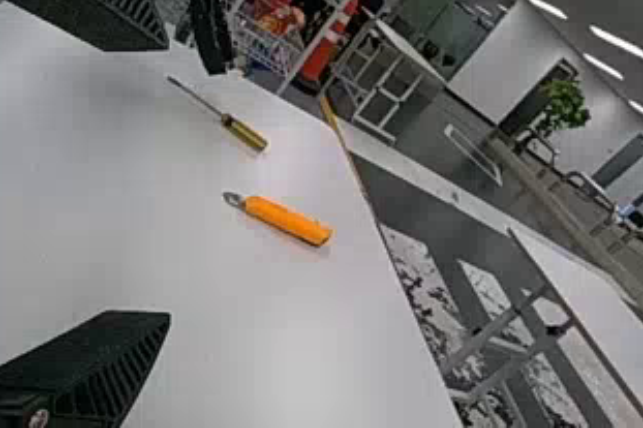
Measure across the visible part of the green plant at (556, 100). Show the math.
Physical span ≈ 79.0 cm
Edge pixels: (550, 81), (565, 128)
Span in pixels = √((565 − 550)² + (128 − 81)²) = 49 px
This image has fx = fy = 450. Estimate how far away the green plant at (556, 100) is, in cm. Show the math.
Depth = focal length × physical span / span in pixels = 450 × 79.0 / 49 = 725.5 cm
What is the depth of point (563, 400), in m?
2.39
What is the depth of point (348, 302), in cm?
54.3
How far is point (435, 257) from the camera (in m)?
2.77
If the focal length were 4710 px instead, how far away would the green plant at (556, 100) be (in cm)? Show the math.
Depth = focal length × physical span / span in pixels = 4710 × 79.0 / 49 = 7593.7 cm
